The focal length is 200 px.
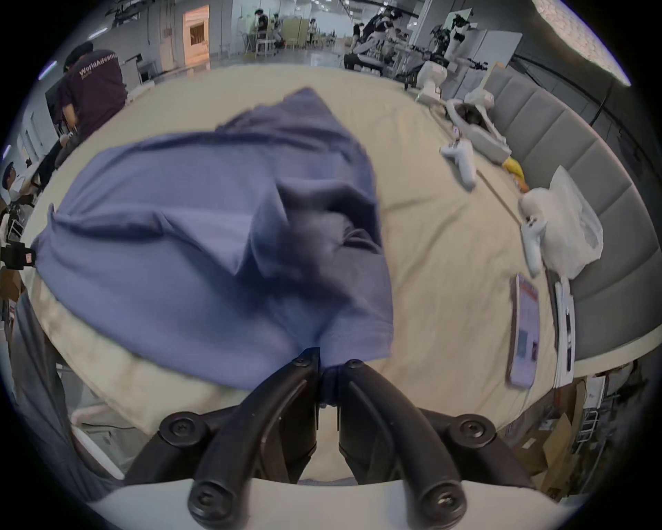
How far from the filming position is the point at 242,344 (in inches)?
4.99

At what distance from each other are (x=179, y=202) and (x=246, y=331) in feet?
0.537

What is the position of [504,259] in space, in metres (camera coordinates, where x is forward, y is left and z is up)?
(0.222, -0.264, 0.009)

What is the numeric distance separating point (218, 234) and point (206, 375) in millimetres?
118

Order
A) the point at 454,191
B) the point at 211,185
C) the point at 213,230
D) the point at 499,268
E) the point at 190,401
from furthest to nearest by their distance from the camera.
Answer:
the point at 454,191
the point at 499,268
the point at 211,185
the point at 213,230
the point at 190,401

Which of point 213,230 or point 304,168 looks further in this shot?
point 304,168

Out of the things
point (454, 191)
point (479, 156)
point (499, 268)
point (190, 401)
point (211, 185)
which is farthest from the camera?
point (479, 156)

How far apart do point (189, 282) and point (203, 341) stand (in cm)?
5.0

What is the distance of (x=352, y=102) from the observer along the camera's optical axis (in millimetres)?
344

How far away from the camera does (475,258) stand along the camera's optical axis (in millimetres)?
208

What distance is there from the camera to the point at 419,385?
0.444ft

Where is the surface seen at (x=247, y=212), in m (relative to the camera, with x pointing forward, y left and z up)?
(0.176, 0.082, 0.051)

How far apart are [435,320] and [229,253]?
0.192 metres

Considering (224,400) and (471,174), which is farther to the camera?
(471,174)

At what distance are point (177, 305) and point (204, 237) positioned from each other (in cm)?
6.3

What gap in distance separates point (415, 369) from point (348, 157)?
9.81 inches

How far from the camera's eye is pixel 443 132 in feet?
1.222

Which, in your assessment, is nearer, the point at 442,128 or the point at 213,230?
the point at 213,230

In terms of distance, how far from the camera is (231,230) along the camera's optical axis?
0.524ft

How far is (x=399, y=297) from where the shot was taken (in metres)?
0.167

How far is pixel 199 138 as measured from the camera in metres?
0.208

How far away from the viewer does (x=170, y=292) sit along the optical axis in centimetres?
12.9

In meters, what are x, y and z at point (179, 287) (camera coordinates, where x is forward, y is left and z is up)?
(0.132, 0.128, -0.019)
